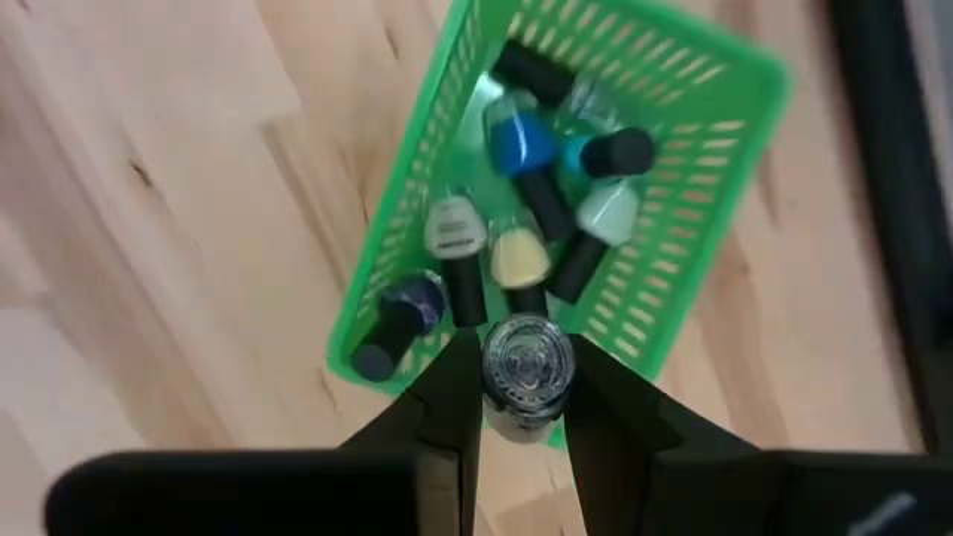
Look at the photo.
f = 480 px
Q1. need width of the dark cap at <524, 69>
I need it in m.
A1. 0.014 meters.

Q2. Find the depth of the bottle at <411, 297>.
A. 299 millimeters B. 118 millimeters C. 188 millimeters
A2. C. 188 millimeters

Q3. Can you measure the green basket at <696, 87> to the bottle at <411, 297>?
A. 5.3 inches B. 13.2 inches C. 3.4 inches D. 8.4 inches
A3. A. 5.3 inches

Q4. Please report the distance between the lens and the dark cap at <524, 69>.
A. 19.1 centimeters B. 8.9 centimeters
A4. A. 19.1 centimeters

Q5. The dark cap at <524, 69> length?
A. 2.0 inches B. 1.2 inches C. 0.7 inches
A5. B. 1.2 inches

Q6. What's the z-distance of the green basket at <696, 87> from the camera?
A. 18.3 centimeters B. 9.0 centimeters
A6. A. 18.3 centimeters

